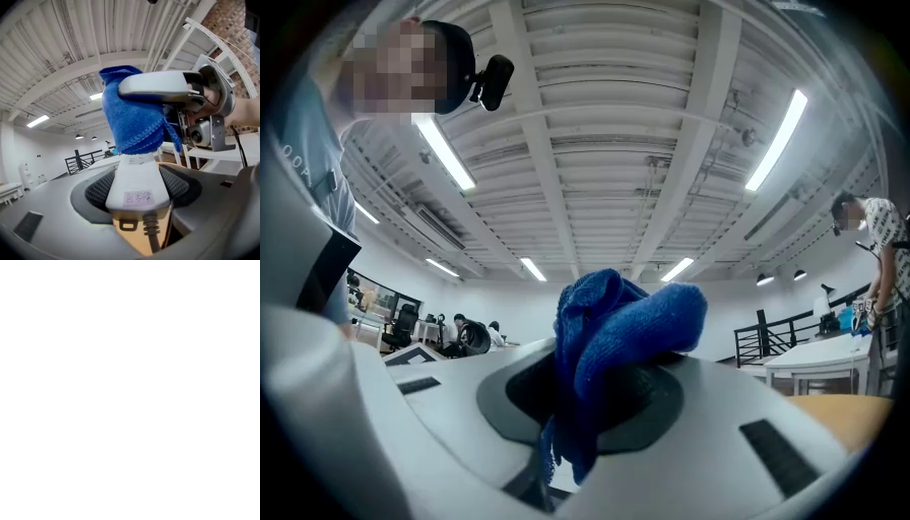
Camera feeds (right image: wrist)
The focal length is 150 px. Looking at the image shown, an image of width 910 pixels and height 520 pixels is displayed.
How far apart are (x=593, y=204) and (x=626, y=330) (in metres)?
2.374

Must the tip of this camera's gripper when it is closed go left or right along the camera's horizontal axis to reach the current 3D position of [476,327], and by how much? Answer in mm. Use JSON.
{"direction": "left", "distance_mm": 592}

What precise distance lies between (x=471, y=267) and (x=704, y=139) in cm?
560.2

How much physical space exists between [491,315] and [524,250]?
7.505ft

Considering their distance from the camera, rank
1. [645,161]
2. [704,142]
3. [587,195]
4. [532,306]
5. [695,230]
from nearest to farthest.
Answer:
1. [704,142]
2. [645,161]
3. [587,195]
4. [695,230]
5. [532,306]

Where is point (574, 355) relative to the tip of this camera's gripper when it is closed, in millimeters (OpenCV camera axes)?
(2, 5, -24)

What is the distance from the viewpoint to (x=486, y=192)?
81.86 inches

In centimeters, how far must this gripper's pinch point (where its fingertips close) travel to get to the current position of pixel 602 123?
184.3

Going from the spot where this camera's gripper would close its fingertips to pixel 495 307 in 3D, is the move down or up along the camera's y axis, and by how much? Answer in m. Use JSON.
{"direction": "down", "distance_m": 1.405}

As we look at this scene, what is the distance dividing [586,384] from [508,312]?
467.6 centimetres

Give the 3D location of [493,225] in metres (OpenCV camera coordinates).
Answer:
(-1.815, -0.649, 2.808)

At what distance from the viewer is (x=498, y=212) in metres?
2.496

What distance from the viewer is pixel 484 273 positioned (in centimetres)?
454.9

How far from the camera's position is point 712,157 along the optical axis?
53.67 inches

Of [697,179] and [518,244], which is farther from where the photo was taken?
[518,244]

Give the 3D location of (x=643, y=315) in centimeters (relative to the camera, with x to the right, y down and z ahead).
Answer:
(3.3, 3.2, 7.6)

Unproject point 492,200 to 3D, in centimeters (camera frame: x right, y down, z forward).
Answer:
(-150.2, -95.2, 223.4)

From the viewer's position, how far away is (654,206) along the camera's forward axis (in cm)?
221.8

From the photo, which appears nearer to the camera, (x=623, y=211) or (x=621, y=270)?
(x=623, y=211)

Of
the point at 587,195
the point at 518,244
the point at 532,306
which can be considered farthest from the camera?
the point at 532,306

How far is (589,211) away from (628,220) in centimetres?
69.6

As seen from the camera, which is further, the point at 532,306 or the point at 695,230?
the point at 532,306

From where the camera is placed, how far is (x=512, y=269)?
3.965 meters

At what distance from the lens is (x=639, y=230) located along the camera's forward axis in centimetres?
276.3

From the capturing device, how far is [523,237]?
3131 mm

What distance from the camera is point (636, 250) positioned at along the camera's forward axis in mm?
3372

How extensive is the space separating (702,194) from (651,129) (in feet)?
4.343
